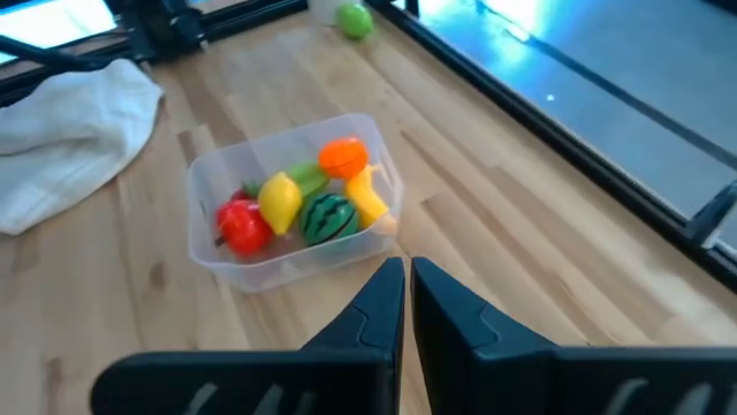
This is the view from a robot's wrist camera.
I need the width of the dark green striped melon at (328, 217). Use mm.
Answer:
About 57 millimetres.
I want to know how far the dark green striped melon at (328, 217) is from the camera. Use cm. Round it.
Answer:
36 centimetres or so.
